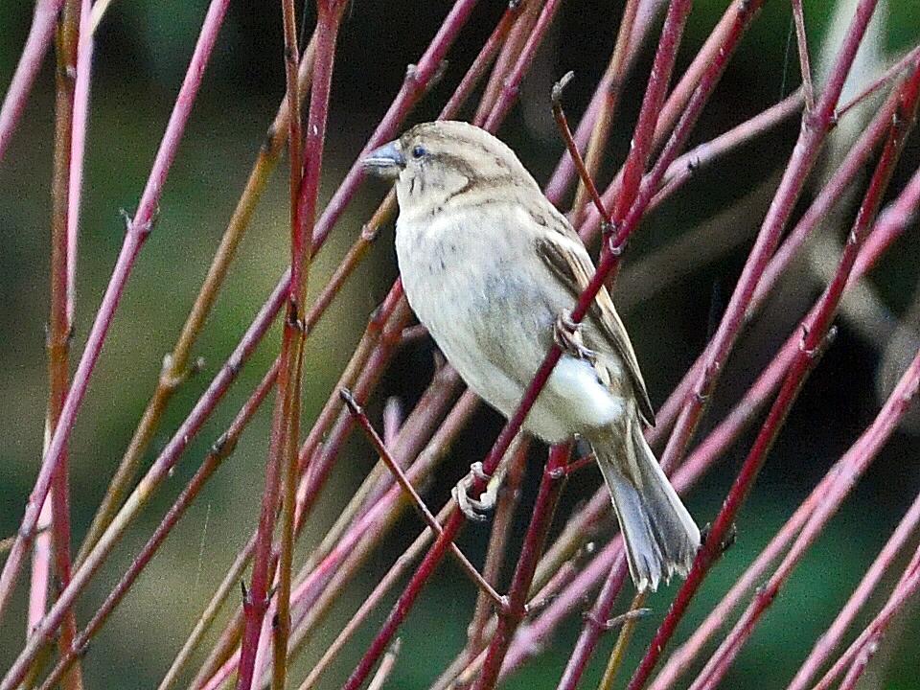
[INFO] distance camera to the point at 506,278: 0.555 m
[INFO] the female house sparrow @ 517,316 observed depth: 0.553 m
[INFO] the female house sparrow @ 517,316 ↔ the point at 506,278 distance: 0.011 m
